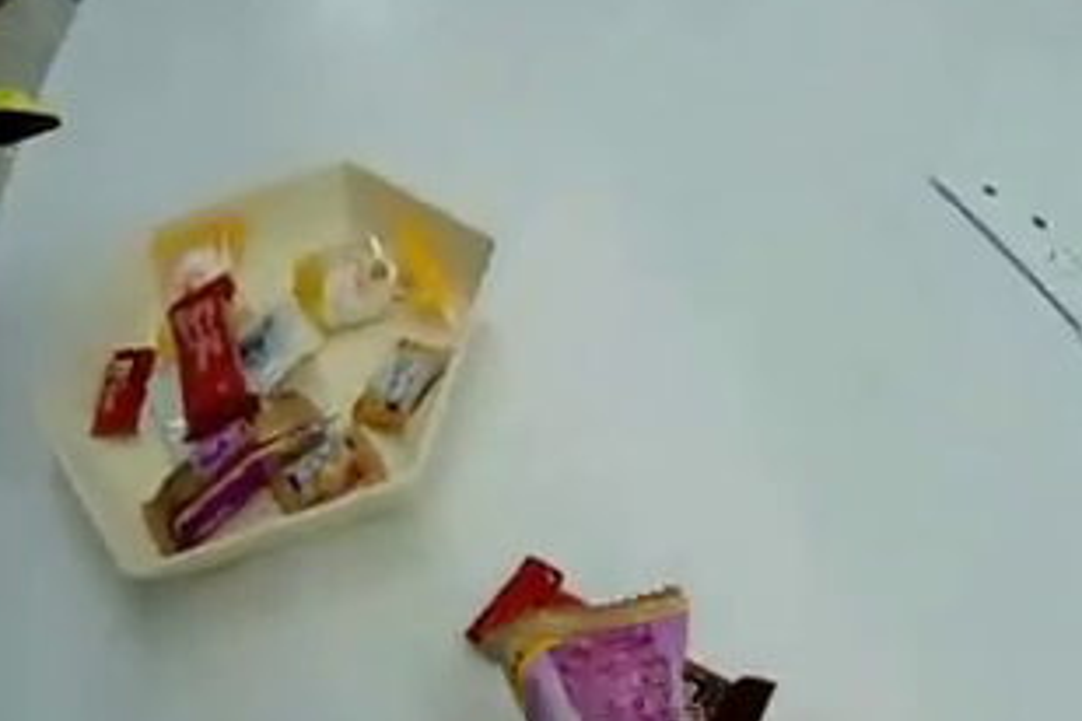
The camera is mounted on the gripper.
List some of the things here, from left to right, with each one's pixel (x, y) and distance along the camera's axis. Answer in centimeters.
red candy wrapper: [120, 404]; 27.7 cm
red candy wrapper: [204, 327]; 28.0 cm
beige hexagonal tray: [281, 218]; 33.6 cm

